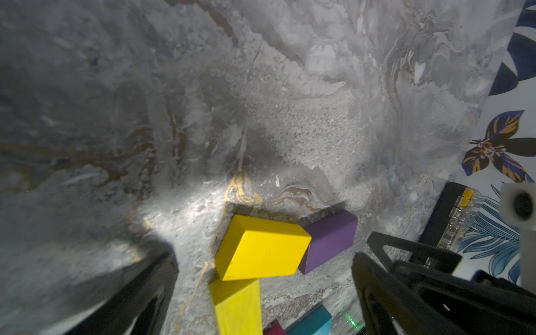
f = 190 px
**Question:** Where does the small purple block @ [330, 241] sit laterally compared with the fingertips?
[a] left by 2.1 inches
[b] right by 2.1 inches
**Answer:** b

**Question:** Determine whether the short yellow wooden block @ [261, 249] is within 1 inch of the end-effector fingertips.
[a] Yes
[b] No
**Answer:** a

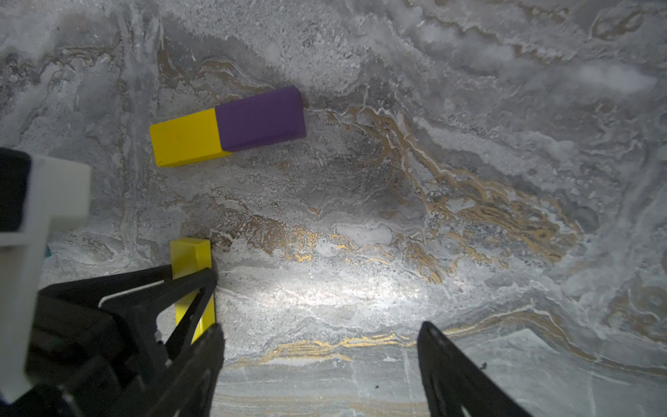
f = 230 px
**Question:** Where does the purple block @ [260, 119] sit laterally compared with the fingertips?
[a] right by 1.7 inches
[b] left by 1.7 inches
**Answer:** b

